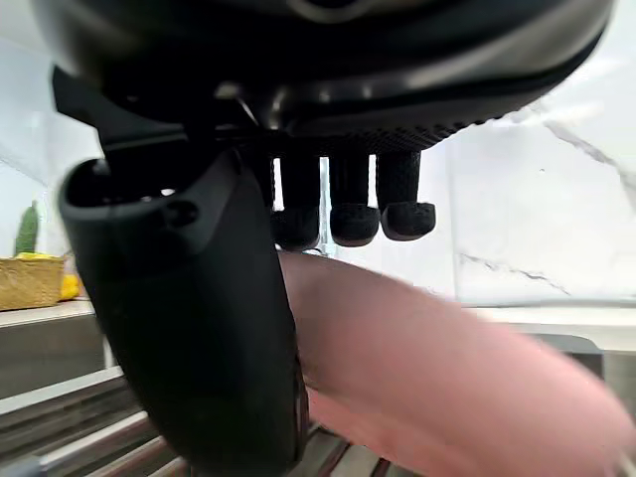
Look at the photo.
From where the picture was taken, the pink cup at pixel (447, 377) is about 9.1 cm away.
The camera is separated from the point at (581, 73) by 29.6 cm.
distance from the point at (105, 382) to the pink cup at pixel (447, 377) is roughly 20.7 cm
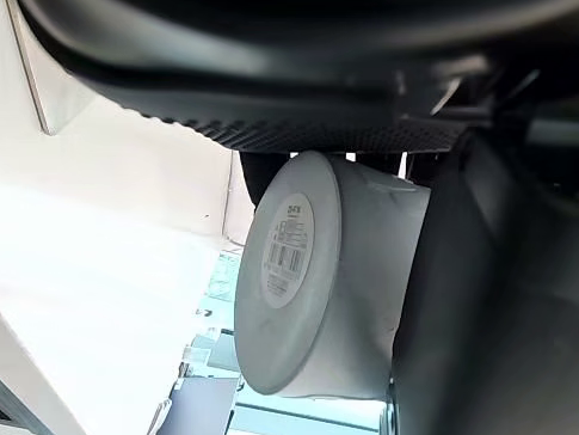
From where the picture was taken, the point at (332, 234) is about 8.4 cm away.
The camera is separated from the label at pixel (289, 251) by 9.8 cm.
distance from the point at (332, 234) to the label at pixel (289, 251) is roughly 1.8 cm
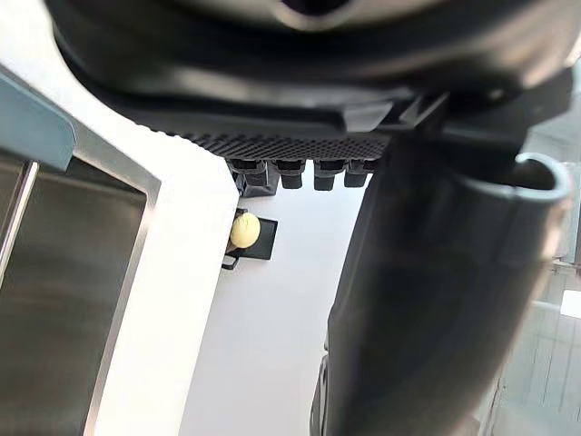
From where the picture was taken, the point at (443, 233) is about 4.7 cm away.
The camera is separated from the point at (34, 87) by 14.9 cm.
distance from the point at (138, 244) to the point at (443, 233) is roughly 35.3 cm
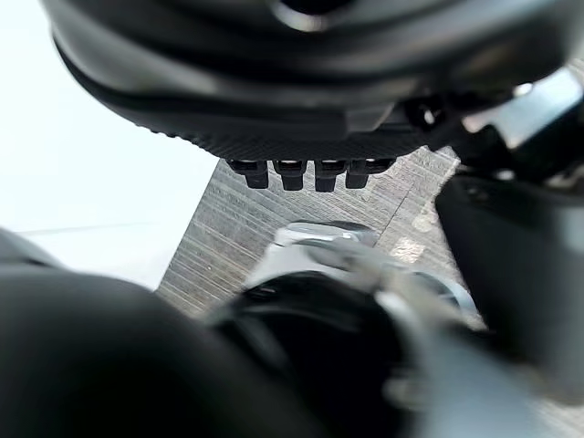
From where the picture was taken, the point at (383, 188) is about 59.0 cm away.
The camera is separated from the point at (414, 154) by 57.4 cm.
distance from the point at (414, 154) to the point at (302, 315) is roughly 58.8 cm
